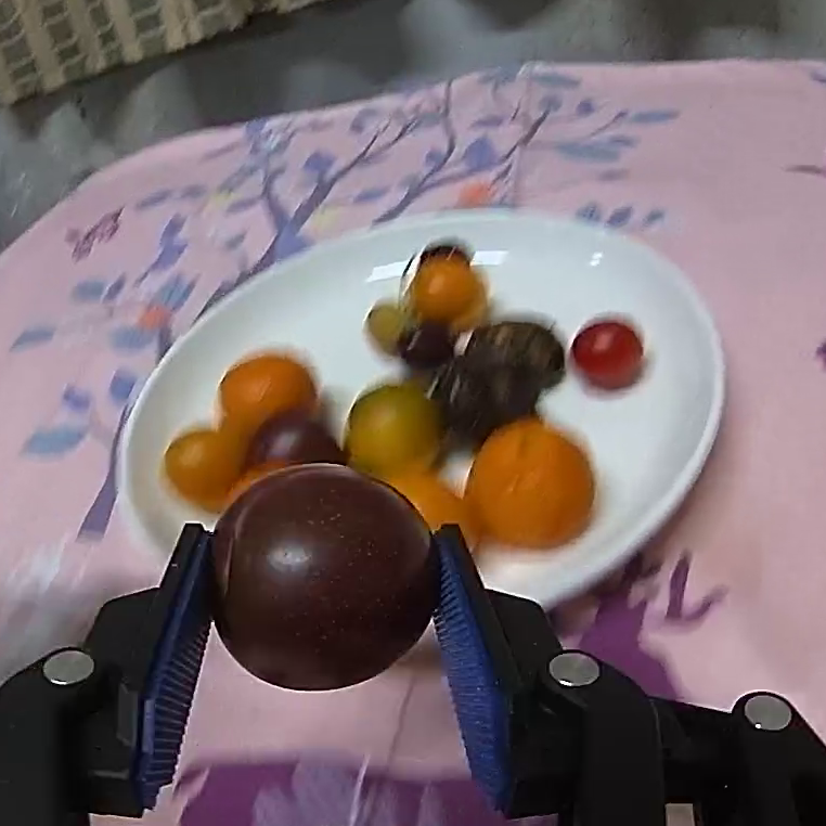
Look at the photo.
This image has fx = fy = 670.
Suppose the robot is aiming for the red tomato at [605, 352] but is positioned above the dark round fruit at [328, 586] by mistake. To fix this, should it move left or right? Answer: Right
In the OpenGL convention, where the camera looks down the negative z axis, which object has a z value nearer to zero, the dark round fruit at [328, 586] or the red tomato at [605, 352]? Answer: The dark round fruit
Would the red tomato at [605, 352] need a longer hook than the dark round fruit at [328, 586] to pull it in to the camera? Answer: Yes
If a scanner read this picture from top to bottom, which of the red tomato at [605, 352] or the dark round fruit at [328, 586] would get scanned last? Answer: The dark round fruit
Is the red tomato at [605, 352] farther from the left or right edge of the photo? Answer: Left
